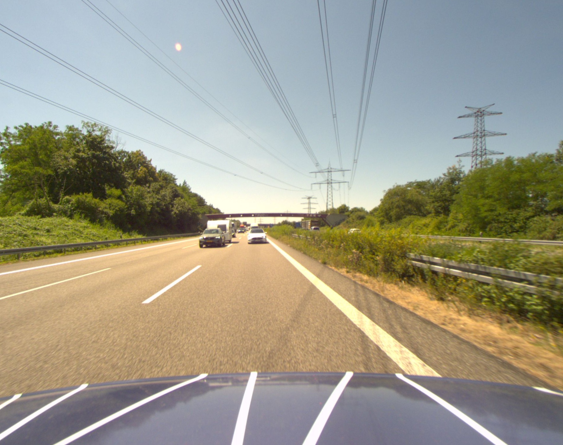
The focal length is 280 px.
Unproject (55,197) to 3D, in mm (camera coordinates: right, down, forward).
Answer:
(-31992, -3555, 36895)

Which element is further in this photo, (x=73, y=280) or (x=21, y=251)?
(x=21, y=251)

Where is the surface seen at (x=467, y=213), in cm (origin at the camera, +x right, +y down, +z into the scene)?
(2146, -104, 3551)

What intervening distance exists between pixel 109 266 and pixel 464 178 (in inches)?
1874

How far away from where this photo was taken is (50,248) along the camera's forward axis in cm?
1695

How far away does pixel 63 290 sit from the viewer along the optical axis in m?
7.50

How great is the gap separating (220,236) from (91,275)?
13.1m

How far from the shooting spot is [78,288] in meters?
7.77

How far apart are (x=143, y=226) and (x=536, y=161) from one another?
52082mm

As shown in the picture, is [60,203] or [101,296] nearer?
[101,296]

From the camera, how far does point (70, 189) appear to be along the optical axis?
1477 inches

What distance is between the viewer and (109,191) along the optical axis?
123 feet

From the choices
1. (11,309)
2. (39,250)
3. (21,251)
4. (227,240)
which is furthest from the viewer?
(227,240)

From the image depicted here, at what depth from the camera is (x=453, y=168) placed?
1818 inches

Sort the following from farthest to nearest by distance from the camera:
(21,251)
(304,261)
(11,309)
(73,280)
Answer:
(21,251) → (304,261) → (73,280) → (11,309)

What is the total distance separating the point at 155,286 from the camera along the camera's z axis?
8.00 meters

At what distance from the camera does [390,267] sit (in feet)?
27.5

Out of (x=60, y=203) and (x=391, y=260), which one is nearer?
(x=391, y=260)

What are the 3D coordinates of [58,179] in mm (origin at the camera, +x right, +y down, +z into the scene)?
(-31728, -6053, 37088)

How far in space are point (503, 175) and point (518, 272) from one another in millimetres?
34986

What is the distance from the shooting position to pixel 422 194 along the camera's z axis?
7558cm

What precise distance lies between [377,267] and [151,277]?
7.61m

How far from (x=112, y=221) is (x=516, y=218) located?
150ft
